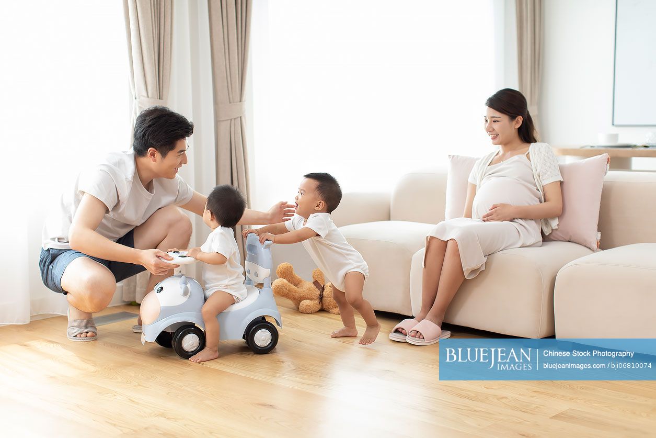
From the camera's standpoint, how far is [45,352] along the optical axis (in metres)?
2.51

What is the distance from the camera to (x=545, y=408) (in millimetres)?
1907

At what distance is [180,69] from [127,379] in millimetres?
1919

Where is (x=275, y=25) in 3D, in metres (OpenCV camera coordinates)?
(-0.31, -1.16, 3.92)

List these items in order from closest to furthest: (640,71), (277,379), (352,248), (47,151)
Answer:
1. (277,379)
2. (352,248)
3. (47,151)
4. (640,71)

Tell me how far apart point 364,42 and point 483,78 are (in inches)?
53.4

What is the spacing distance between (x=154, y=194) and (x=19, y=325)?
897 mm

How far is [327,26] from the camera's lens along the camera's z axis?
4.12 m

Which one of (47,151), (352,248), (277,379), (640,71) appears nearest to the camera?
(277,379)

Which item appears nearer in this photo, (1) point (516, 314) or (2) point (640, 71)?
(1) point (516, 314)

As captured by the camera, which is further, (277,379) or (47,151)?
(47,151)

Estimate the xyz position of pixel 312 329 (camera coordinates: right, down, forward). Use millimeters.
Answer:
(-68, 484, 2846)

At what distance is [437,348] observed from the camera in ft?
8.32

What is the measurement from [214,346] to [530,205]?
57.1 inches

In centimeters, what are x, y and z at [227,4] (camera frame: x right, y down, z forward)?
(-55, -117, 358)

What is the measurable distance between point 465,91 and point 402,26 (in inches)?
32.5

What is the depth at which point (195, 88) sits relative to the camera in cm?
368

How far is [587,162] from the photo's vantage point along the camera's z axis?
9.40ft

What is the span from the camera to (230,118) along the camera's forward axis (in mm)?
3688

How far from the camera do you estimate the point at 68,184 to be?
2701mm

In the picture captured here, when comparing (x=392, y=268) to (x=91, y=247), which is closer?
(x=91, y=247)

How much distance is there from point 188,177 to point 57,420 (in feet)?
6.07

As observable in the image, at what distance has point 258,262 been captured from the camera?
8.18 ft
